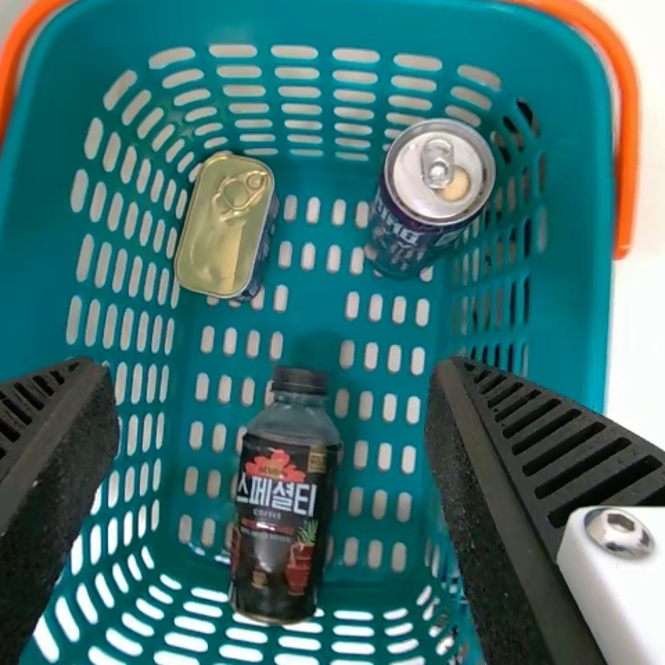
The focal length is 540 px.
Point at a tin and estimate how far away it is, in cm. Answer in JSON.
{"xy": [438, 172], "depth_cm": 26.7}
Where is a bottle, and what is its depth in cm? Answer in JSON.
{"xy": [290, 442], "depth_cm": 34.5}
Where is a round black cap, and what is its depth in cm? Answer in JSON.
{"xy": [290, 380], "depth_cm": 36.1}
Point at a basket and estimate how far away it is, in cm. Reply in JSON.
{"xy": [136, 89], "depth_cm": 30.2}
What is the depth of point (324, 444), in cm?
34.8
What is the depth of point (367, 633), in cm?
34.6
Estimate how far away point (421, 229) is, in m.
0.271
